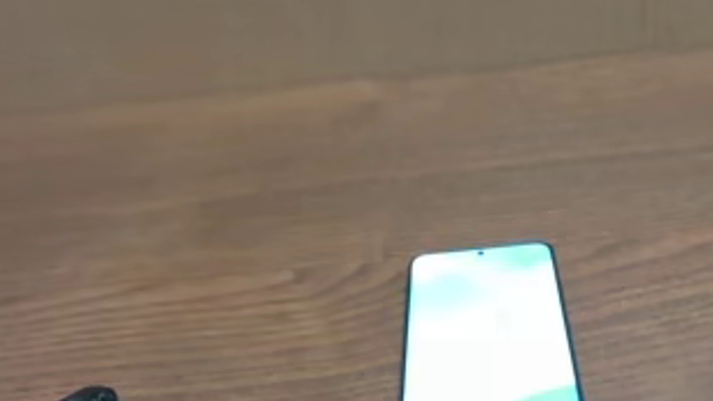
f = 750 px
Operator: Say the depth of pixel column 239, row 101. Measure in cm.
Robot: 62.7 cm
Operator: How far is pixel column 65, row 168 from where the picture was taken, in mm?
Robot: 574 mm
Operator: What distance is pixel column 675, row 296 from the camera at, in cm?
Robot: 34.1 cm
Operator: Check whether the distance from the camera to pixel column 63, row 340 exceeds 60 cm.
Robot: no
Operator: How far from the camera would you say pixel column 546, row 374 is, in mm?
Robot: 306 mm
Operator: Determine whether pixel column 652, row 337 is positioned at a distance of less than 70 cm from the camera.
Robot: yes
